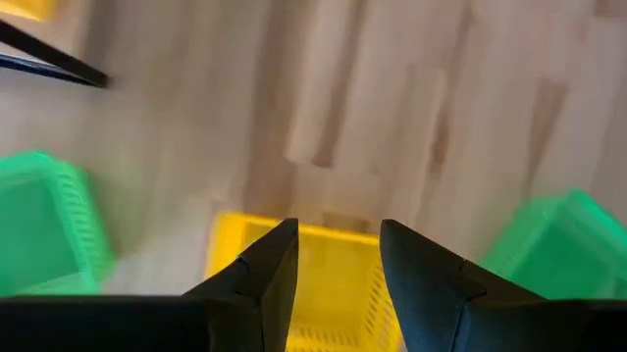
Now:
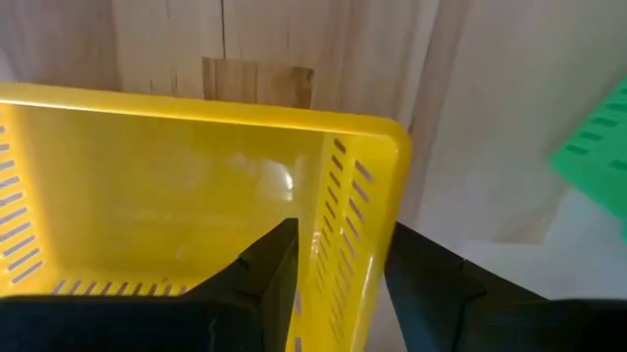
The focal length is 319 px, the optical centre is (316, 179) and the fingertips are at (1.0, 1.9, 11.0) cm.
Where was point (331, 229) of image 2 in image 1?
[375, 310]
